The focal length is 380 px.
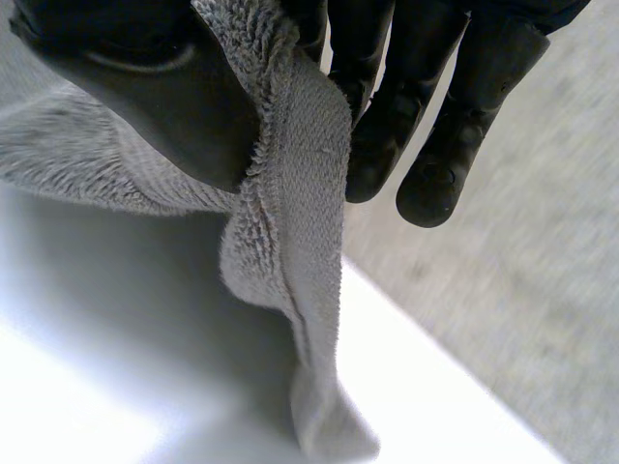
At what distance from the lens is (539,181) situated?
0.526 metres

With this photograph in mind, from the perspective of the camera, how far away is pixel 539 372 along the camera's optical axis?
0.528m

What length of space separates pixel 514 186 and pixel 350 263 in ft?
0.933

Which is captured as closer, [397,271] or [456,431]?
[456,431]

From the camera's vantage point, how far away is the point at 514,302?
544 millimetres

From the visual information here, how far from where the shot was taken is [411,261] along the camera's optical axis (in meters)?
0.623

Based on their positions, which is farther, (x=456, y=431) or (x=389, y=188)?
(x=389, y=188)

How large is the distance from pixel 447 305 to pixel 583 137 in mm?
298

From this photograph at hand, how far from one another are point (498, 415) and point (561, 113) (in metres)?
0.423

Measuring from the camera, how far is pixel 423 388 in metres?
0.495

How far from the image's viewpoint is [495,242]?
55.7cm

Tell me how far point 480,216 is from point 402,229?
12.0cm

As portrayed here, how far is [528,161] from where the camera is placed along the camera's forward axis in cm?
53.3

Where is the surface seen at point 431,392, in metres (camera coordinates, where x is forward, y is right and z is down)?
(0.495, 0.164, 0.215)

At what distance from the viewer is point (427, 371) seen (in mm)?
526

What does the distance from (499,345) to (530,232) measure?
0.171m

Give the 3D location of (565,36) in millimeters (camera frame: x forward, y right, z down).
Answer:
(507, 349, -259)

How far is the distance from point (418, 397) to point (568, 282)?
257mm

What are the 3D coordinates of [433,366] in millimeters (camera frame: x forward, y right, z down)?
(541, 182, 197)

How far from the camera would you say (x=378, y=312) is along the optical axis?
0.592m
